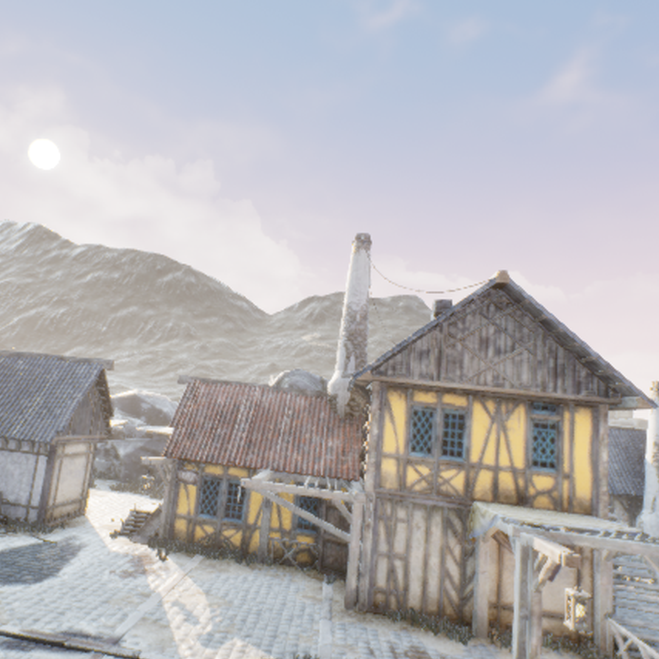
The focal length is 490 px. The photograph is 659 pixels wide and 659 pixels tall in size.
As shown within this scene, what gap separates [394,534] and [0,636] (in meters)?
9.08

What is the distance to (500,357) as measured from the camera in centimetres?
1367

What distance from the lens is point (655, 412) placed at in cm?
2373

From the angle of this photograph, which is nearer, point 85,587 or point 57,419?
point 85,587

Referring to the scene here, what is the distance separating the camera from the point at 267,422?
17717 mm

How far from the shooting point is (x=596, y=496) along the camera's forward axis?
13197 millimetres

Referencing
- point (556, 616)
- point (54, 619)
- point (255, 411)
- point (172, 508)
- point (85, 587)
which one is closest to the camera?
point (54, 619)

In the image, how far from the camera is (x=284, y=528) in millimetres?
15968

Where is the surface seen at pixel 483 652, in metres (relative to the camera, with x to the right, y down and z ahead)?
(3.37, 7.26, 11.41)

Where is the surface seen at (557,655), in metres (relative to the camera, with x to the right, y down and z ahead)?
(5.15, 7.53, 11.93)

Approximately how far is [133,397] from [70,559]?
27.9m

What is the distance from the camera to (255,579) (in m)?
13.9

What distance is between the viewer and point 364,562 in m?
12.9

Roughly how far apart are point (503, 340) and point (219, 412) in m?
9.86

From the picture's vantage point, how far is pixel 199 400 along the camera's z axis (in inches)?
712

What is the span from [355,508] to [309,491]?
1286 mm

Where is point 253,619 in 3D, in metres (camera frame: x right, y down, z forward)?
(-1.77, 6.74, 11.09)

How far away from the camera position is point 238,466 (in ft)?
52.4

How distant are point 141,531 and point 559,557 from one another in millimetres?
13249

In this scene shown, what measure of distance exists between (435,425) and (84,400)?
13.0 m

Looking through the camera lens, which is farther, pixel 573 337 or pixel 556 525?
pixel 573 337

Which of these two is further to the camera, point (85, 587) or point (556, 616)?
point (556, 616)

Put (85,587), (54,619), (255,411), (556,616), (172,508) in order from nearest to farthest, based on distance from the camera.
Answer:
(54,619), (85,587), (556,616), (172,508), (255,411)
